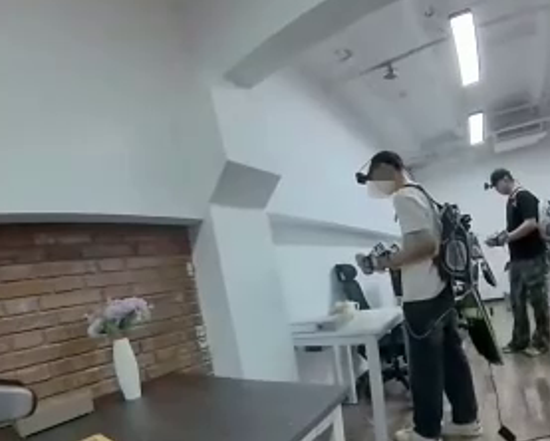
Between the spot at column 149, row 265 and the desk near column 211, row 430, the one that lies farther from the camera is the spot at column 149, row 265.
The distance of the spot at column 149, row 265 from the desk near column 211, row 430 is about 2.8 feet.
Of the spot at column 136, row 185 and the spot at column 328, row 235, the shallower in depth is the spot at column 136, row 185.
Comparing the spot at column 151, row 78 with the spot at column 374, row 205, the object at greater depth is the spot at column 374, row 205.
